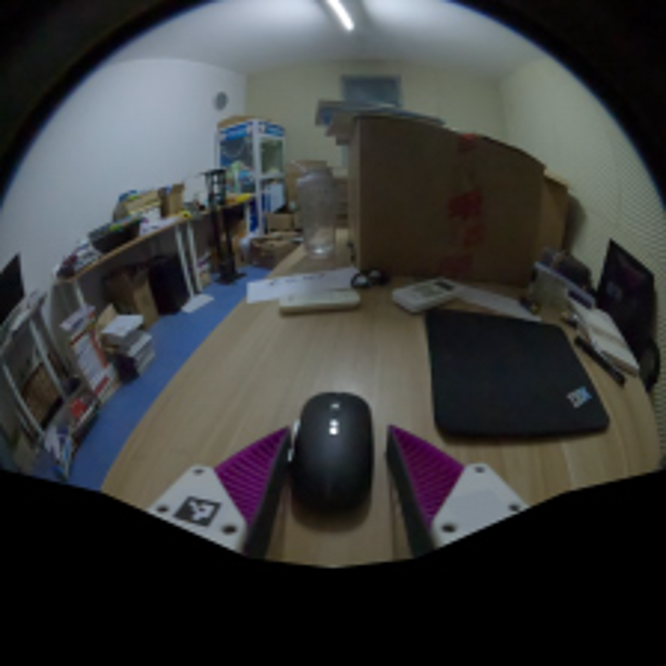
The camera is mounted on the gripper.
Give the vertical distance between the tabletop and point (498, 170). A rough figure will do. Approximately 246 mm
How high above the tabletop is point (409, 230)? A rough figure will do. Approximately 96 mm
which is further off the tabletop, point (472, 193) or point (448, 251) Point (472, 193)
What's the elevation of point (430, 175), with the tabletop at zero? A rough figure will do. Approximately 203 mm
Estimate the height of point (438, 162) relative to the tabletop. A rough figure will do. Approximately 231 mm
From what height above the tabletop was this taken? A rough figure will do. Approximately 180 mm
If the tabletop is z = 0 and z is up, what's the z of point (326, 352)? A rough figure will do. Approximately 0 mm
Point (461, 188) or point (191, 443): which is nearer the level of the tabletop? Point (191, 443)
